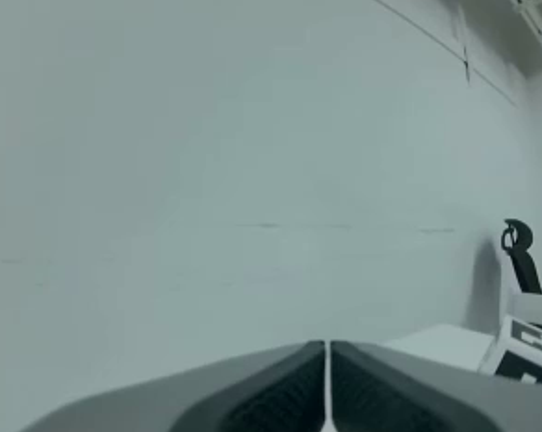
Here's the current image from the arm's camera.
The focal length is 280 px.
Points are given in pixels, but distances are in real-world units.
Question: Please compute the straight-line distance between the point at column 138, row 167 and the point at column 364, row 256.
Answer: 78.1 centimeters

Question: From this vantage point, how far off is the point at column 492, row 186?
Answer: 140.6 centimeters

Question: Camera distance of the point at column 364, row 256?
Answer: 97.2 centimeters

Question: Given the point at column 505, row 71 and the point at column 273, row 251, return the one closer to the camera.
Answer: The point at column 273, row 251

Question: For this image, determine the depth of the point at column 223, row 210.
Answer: 79.5 centimeters

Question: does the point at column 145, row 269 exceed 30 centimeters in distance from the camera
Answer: Yep

